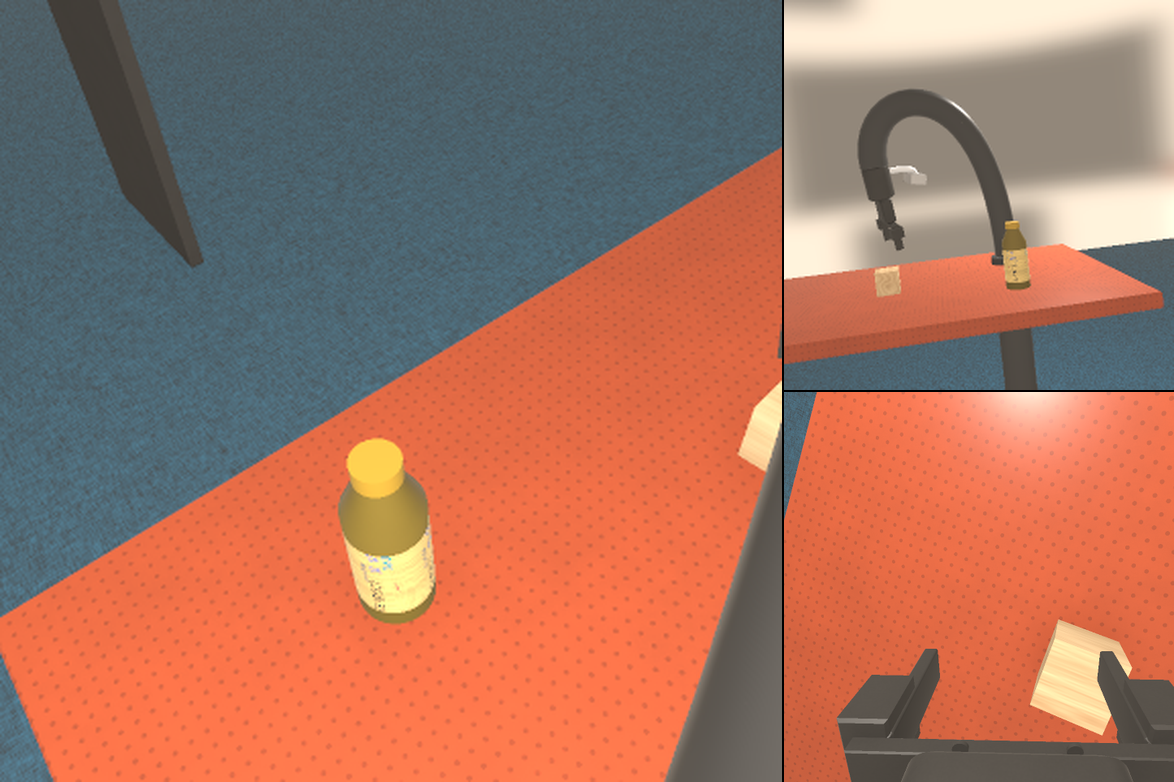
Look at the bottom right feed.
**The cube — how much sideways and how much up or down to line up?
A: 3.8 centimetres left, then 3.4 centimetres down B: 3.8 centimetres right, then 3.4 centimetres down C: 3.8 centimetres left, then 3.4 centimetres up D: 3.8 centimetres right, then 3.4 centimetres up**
B: 3.8 centimetres right, then 3.4 centimetres down

